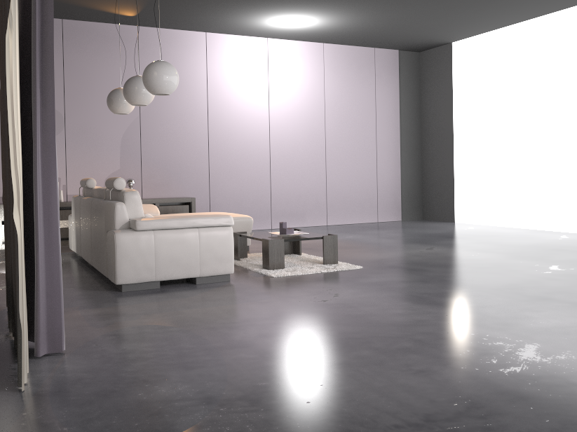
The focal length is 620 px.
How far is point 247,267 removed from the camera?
18.8 ft

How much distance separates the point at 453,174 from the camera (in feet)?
33.7

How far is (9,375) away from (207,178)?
6.64 metres

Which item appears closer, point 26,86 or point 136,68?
point 26,86

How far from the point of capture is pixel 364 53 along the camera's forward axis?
10.4 m

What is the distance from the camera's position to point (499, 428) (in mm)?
2057

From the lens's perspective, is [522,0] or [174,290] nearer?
[174,290]

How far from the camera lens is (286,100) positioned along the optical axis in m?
9.79

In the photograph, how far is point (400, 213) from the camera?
35.6 feet

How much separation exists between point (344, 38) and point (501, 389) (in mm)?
8058

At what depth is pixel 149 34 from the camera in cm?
881

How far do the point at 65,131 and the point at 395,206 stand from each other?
551 cm

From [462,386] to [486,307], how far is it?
150 cm

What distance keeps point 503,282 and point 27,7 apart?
12.1ft

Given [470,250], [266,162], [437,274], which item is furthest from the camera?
[266,162]

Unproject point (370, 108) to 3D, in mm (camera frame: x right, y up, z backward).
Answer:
(1399, 1830, -10477)

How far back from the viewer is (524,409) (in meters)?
2.21

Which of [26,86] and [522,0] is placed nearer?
[26,86]

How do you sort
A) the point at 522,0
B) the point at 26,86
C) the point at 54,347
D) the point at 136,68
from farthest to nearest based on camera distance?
the point at 136,68 > the point at 522,0 > the point at 26,86 > the point at 54,347

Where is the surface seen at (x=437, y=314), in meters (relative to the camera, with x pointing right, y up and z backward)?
(0.88, -0.59, -3.69)

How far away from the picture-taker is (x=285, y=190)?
9866mm

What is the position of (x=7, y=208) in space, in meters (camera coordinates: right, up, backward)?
(-1.57, 0.04, -3.53)

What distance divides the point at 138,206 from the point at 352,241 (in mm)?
3445
